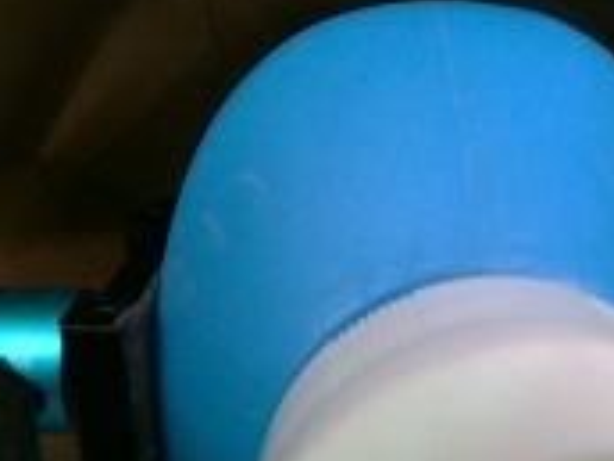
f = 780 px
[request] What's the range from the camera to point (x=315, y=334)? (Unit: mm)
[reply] Estimated at 72 mm.
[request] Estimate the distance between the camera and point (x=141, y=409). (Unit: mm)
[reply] Around 84 mm.
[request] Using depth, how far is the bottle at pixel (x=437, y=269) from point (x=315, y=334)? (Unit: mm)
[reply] The distance is about 13 mm.
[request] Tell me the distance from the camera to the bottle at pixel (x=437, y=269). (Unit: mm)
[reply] Around 70 mm.
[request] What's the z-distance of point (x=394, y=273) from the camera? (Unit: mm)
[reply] Its depth is about 71 mm.
